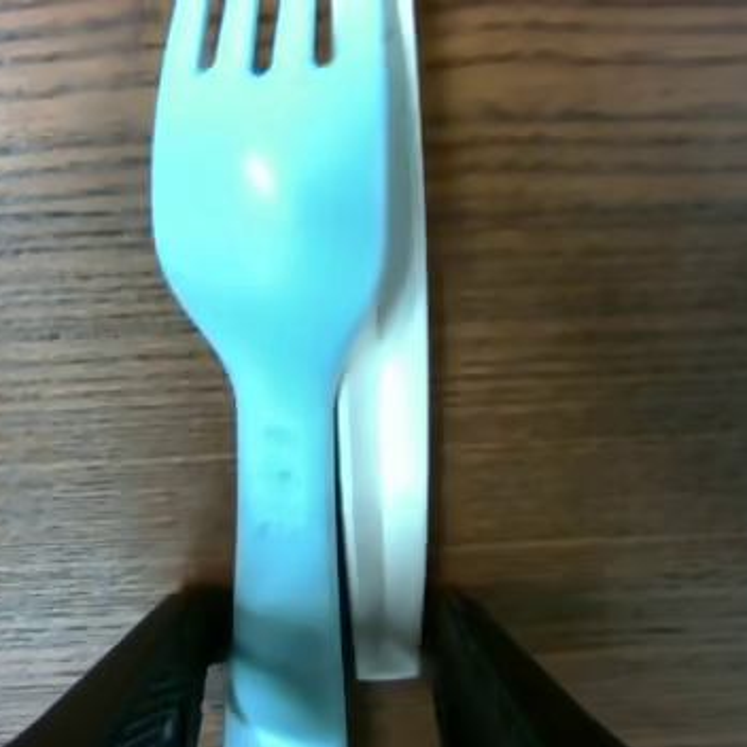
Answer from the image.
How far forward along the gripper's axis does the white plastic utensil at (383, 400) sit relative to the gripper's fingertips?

0.005 m

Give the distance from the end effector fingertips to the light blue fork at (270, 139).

0.064 m

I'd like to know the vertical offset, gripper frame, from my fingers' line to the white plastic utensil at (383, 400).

up by 0.033 m

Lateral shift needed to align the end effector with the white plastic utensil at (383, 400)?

right by 0.008 m

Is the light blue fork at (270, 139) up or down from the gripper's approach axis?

up

